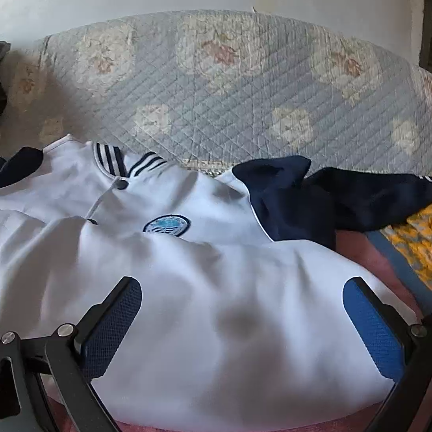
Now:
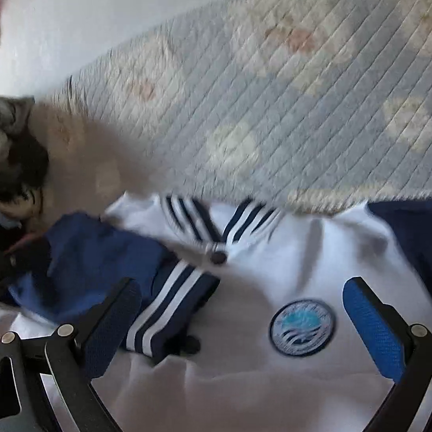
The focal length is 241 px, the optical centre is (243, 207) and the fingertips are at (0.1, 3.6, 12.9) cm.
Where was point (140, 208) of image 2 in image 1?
[76, 147]
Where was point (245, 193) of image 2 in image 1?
[153, 154]
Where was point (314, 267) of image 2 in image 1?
[185, 198]
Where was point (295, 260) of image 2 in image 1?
[172, 192]
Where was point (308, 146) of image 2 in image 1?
[207, 129]
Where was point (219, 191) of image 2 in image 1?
[134, 149]
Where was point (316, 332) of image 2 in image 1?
[174, 229]
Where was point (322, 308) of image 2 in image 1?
[183, 219]
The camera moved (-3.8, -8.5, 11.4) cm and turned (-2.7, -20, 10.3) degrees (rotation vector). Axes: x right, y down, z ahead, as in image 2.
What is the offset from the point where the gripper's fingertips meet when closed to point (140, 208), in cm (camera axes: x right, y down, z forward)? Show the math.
Same point in image 1: (76, 147)
Lens distortion: too large to triangulate
Depth ~ 31.8 cm
Right of the camera ~ -14.4 cm
Down from the camera ~ 0.1 cm
From the fingertips = (right, down, depth) - fingertips = (-14.4, 0.1, 31.8) - (0.1, 3.6, 12.9) = (-14.5, -3.5, 18.9) cm
If I closed now, would that point be between the fingertips? no
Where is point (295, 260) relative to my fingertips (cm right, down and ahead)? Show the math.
Same point in image 1: (172, 192)
Lens distortion: small
Without the rotation = (172, 192) rotated by (2.7, 20, -10.3) degrees = (255, 186)
Parallax in y = 186 - 260 = -74 px
Pixels from centre = 186 - 207 = -21 px
Depth = (focal length * move down - pixels from centre * move ahead) / parallax = (241 * (-8.5) - (-21) * 11.4) / (-74) = (-2048.5 - (-239.4)) / (-74) = -1809.1 / (-74) = 24.4 cm
Right of the camera ~ 5.5 cm
Down from the camera ~ 5.6 cm
From the fingertips = (right, down, depth) - fingertips = (5.5, 5.6, 24.4) - (0.1, 3.6, 12.9) = (5.4, 2.0, 11.5) cm
If I closed now, would that point be between the fingertips? no
